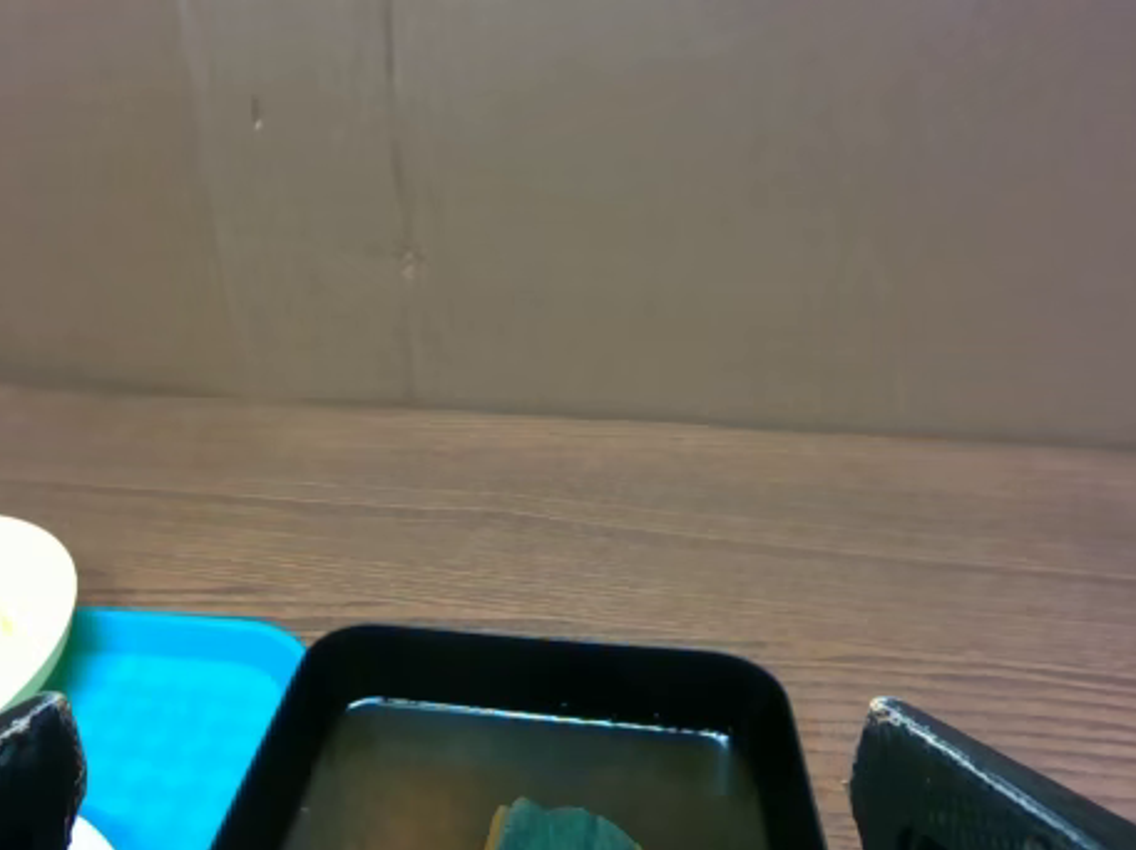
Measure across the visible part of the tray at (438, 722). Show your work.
Real span ≈ 18.8 cm
Edges: (254, 760), (801, 760)
Span in the image = 801 - 254 = 547 px
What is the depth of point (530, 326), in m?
0.61
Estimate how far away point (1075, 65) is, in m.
0.47
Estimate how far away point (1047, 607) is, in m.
0.40
